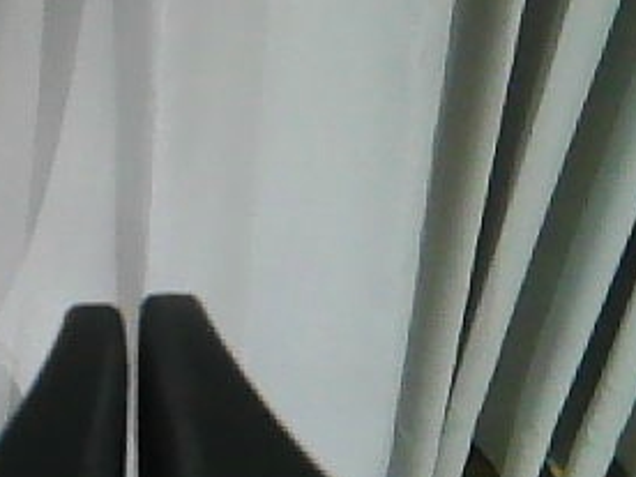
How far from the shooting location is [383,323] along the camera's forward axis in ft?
3.313

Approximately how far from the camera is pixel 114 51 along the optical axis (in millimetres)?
852

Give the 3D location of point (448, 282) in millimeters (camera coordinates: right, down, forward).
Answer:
(121, 40, 1141)

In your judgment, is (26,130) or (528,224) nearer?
(26,130)

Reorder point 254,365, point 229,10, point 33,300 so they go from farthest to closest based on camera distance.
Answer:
point 254,365
point 33,300
point 229,10

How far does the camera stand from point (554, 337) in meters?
1.231

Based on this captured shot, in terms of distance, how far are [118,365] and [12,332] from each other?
89.0 centimetres

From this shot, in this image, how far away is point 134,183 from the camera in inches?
34.74

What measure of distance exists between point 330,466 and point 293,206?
0.855 ft

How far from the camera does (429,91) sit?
90.9cm

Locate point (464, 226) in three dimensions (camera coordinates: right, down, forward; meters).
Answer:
(0.133, -0.012, 1.105)

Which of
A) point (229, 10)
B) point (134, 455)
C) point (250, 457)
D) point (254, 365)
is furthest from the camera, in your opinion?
point (254, 365)

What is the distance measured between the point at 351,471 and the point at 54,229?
354 mm

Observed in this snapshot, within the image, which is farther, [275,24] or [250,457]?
[275,24]

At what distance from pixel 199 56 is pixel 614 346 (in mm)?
582

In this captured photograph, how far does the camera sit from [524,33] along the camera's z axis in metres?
1.028

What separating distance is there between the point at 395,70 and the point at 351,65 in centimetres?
3.4

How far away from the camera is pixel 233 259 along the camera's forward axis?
95.9 centimetres

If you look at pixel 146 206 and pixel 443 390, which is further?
pixel 443 390

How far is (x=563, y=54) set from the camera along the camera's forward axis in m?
1.017

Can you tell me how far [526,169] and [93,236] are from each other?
1.325 ft

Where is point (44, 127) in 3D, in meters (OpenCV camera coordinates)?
(-0.219, -0.087, 0.903)

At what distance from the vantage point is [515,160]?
109.4 centimetres
